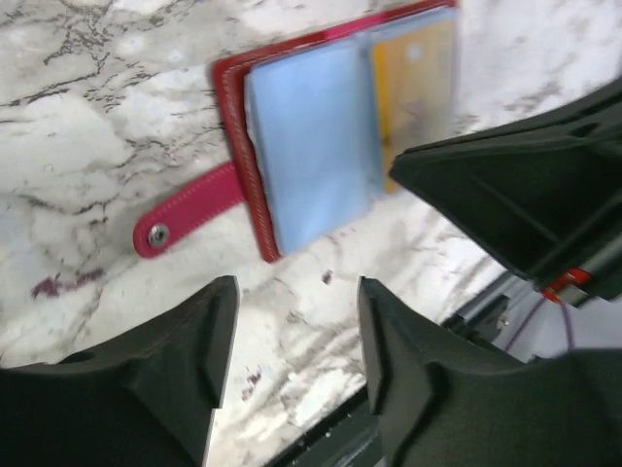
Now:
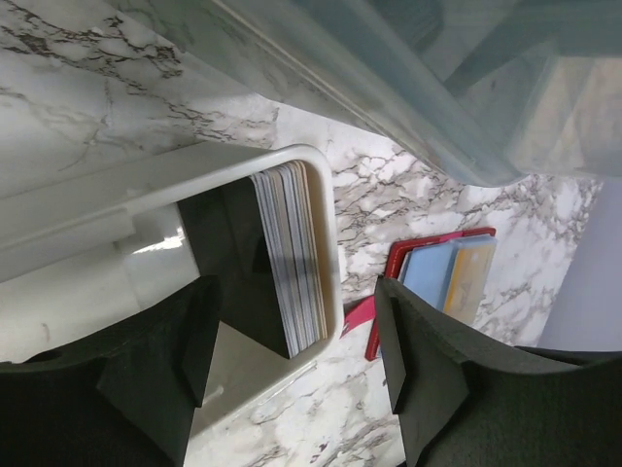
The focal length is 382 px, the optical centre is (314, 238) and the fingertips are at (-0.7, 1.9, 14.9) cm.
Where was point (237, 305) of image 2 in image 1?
out of view
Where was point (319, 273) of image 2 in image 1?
out of view
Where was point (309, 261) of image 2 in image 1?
out of view
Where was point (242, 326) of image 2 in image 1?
out of view
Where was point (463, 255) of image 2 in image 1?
[385, 53]
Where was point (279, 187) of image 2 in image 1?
out of view
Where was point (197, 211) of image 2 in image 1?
out of view
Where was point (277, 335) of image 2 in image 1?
out of view
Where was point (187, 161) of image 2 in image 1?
out of view
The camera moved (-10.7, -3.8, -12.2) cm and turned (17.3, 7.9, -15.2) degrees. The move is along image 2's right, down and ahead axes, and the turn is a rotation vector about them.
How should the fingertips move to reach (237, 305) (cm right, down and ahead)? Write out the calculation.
In image 1: out of view, so can't triangulate
Depth by eye: about 17.1 cm
Right of the camera = (x - centre x) * depth / focal length = (237 - 314) * 17.1 / 382 = -3.4 cm
Down from the camera = (y - centre y) * depth / focal length = (305 - 238) * 17.1 / 382 = 3.0 cm
From the fingertips = (right, down, depth) - fingertips = (-3.4, 3.0, 17.1) - (-0.7, 1.9, 14.9) = (-2.7, 1.1, 2.2) cm
If I closed now, would that point be between the fingertips? no
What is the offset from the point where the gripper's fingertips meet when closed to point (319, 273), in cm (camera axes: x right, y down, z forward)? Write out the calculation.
In image 1: out of view, so can't triangulate
Depth by eye: about 15.8 cm
Right of the camera = (x - centre x) * depth / focal length = (319 - 314) * 15.8 / 382 = 0.2 cm
Down from the camera = (y - centre y) * depth / focal length = (273 - 238) * 15.8 / 382 = 1.4 cm
From the fingertips = (right, down, depth) - fingertips = (0.2, 1.4, 15.8) - (-0.7, 1.9, 14.9) = (0.9, -0.5, 0.9) cm
If I closed now, would that point be between the fingertips? maybe
